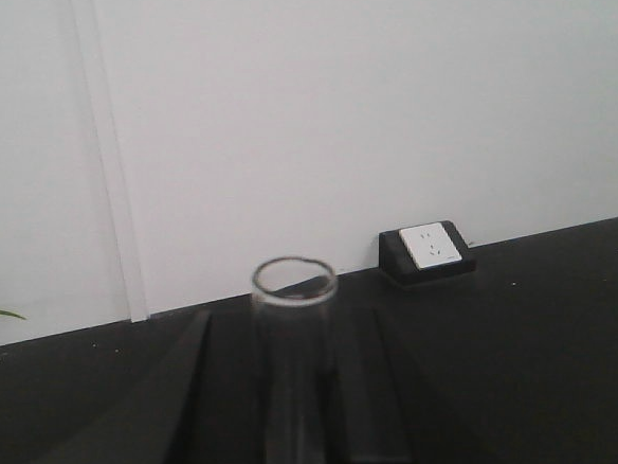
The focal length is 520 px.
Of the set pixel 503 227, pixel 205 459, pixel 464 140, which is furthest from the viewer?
pixel 503 227

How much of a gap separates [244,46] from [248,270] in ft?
1.175

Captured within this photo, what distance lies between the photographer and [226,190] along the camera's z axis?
2.670 ft

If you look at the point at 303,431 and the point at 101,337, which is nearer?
the point at 303,431

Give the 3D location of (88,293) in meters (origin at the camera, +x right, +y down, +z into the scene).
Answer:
(-0.334, 0.094, 0.787)

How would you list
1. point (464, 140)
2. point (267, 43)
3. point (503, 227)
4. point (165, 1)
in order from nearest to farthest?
point (165, 1) < point (267, 43) < point (464, 140) < point (503, 227)

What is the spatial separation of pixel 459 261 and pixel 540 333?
19.6cm

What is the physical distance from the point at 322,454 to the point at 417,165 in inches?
34.17

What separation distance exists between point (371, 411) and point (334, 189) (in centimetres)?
80.7

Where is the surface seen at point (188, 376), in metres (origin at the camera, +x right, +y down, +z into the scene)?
(-0.020, 0.024, 0.089)

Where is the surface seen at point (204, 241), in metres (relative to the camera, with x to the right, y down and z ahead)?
(-0.166, 0.014, 0.829)

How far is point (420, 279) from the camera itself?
2.949ft

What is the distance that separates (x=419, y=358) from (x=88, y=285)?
493 millimetres

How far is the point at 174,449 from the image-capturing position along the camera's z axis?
2.86 inches

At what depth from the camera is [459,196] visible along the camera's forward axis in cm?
98.1

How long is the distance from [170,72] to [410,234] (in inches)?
19.19

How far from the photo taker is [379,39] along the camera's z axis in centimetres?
82.2

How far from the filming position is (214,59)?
74.2 cm

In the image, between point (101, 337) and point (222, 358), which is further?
point (101, 337)

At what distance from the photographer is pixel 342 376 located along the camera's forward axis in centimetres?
9.1

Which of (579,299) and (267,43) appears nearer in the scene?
(267,43)

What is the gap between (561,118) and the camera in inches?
39.49

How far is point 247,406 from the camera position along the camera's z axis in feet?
0.284
